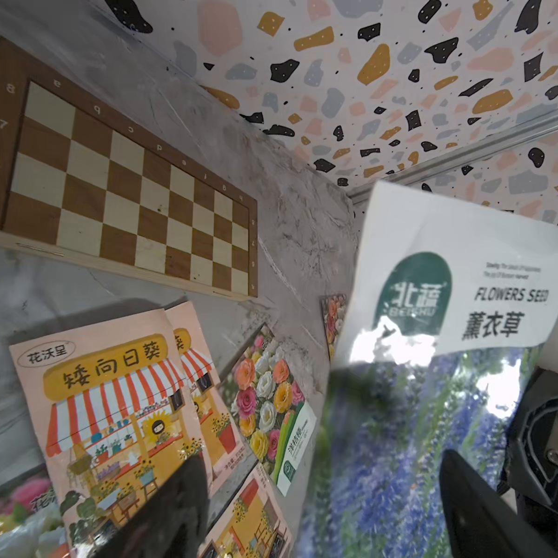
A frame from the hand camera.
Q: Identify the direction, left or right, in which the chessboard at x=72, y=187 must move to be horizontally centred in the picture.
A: Right
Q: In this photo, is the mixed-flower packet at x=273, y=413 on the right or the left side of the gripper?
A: Left
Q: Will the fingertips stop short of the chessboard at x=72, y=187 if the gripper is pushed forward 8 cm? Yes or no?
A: Yes
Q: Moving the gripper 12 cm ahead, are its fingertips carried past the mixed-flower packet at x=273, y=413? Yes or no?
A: No
